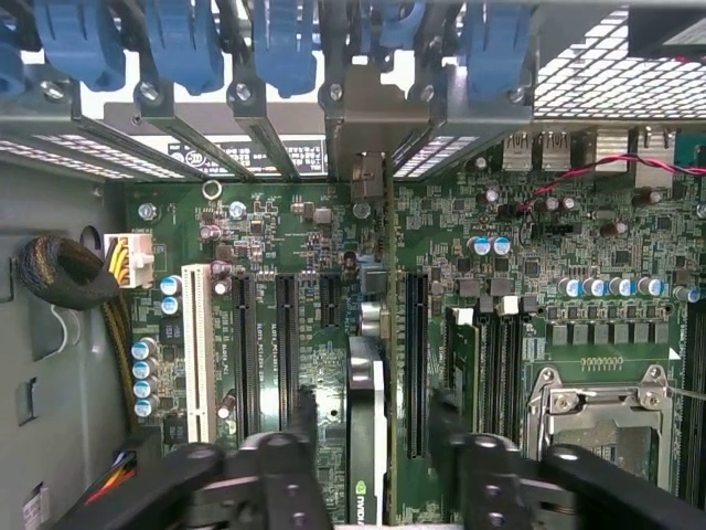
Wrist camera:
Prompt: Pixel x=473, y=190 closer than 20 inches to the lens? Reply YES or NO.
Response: YES

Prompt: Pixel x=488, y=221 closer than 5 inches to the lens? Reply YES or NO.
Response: NO

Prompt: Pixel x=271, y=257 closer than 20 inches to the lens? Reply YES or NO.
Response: YES

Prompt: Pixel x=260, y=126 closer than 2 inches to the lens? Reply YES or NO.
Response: NO

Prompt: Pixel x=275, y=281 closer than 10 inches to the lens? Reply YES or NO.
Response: YES

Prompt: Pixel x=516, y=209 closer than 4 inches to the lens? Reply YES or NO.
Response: NO

